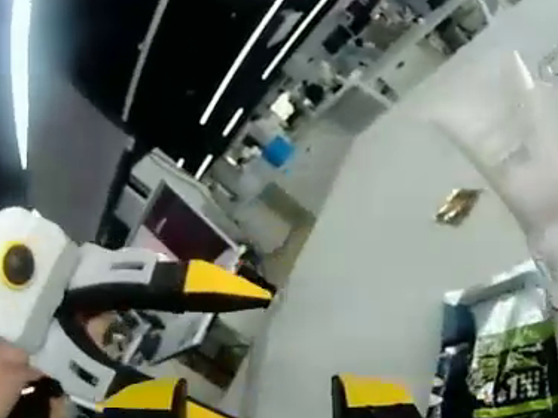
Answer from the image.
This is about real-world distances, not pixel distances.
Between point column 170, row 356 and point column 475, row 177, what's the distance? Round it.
2 feet.
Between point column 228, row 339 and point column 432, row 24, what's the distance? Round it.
9 feet.
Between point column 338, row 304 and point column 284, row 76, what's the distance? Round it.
15 feet.
